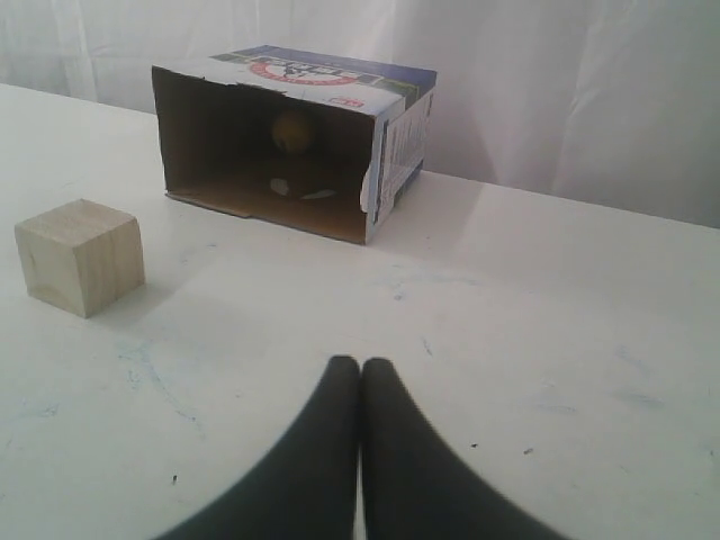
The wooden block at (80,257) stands 6.3 centimeters high.
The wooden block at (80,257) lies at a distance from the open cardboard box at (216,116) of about 30.7 centimeters.
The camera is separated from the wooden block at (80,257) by 40.3 centimeters.
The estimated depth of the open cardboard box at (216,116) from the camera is 66.2 centimeters.
